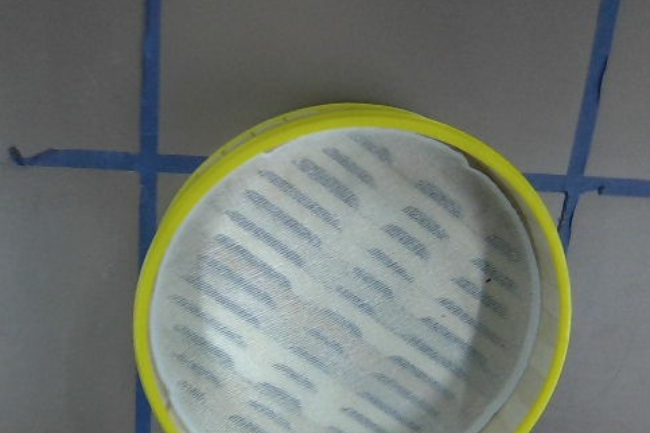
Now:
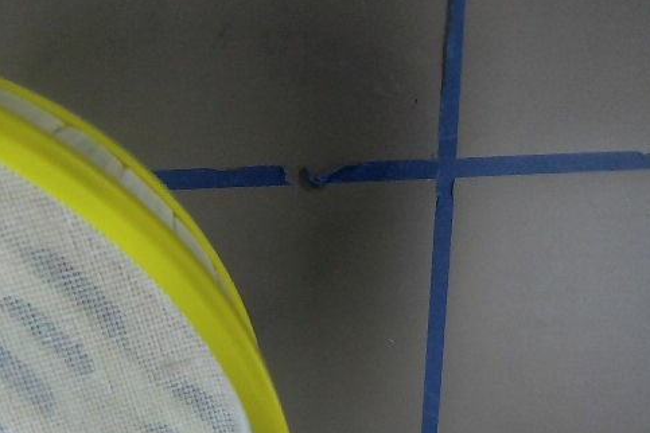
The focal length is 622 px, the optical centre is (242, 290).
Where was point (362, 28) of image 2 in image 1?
[61, 23]
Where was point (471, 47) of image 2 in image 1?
[169, 50]
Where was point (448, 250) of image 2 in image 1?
[154, 240]
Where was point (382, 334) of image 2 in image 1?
[95, 311]
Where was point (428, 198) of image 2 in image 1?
[132, 189]
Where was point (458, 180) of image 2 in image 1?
[161, 175]
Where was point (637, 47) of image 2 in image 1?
[337, 64]
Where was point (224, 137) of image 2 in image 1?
out of view
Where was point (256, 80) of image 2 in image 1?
out of view
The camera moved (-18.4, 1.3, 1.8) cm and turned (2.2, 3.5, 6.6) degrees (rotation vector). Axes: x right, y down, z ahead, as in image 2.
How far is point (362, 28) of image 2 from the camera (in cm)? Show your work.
Match in image 1: (61, 23)
Lens distortion: small
Without the rotation = (61, 23) rotated by (-2.2, -3.5, -6.6) degrees = (-6, 70)
Disparity in x = -6 - 362 = -368 px
Pixels from centre = -6 - 242 = -248 px
Depth = (focal length * move right - pixels from centre * move ahead) / disparity = (622 * (-18.4) - (-248) * 1.8) / (-368) = (-11444.8 - (-446.4)) / (-368) = -10998.4 / (-368) = 29.9 cm
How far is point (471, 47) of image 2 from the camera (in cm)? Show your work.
Match in image 1: (169, 50)
Lens distortion: small
Without the rotation = (169, 50) rotated by (-2.2, -3.5, -6.6) degrees = (106, 87)
Disparity in x = 106 - 471 = -365 px
Pixels from centre = 106 - 242 = -136 px
Depth = (focal length * move right - pixels from centre * move ahead) / disparity = (622 * (-18.4) - (-136) * 1.8) / (-365) = (-11444.8 - (-244.8)) / (-365) = -11200 / (-365) = 30.7 cm
